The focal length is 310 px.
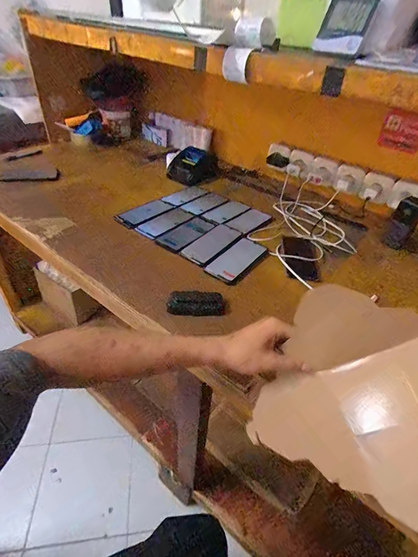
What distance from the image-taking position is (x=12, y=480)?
1.085 metres

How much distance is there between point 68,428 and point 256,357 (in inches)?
41.84

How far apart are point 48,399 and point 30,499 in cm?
31.5

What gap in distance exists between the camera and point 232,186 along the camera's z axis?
112.1cm

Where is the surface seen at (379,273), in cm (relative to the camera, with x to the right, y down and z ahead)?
(41.3, -1.1, 74.9)

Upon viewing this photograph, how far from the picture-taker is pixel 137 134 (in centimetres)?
136.5

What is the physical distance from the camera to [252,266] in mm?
712

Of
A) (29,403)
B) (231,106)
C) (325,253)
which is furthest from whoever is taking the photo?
(231,106)

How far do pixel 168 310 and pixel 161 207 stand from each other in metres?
0.428

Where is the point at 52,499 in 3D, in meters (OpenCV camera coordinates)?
(-0.520, 0.735, 1.028)

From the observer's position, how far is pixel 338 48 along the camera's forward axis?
58.0 cm

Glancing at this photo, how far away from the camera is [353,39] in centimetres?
58.3

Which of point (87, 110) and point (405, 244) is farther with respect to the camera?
point (87, 110)

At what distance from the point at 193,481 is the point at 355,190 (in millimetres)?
997

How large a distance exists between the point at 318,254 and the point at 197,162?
23.01 inches

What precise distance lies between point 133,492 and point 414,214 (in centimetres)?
115.5

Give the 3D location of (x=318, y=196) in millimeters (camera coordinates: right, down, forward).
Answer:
(356, -266, 1001)

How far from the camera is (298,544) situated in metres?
0.873

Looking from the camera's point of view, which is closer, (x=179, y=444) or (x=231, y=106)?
(x=179, y=444)

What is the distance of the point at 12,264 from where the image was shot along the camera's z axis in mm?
1123

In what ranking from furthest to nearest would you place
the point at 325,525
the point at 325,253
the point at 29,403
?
the point at 325,525, the point at 325,253, the point at 29,403

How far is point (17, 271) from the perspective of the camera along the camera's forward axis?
3.876 feet

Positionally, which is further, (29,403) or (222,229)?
(222,229)
